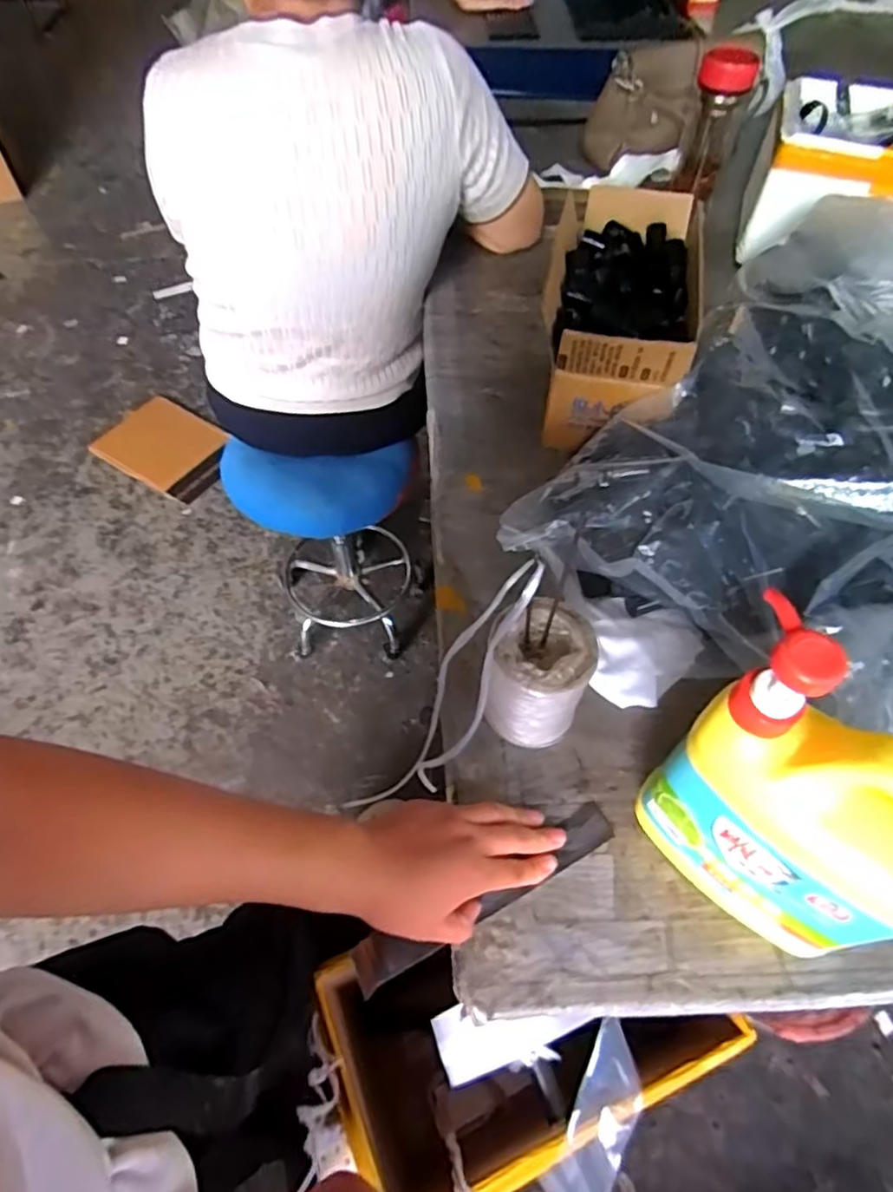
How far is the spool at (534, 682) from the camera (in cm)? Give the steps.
Edge pixels: (569, 610), (510, 744)
Actual span ≈ 11.4 cm
Span in pixels = √((569 - 510)² + (744 - 610)²) = 146 px
Focal length ≈ 650 px
Depth = focal length × actual span / span in pixels = 650 × 11.4 / 146 = 50.8 cm
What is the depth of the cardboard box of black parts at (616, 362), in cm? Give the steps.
Edge pixels: (573, 191), (573, 451)
Actual span ≈ 29.1 cm
Span in pixels = 451 - 191 = 260 px
Depth = focal length × actual span / span in pixels = 650 × 29.1 / 260 = 72.8 cm
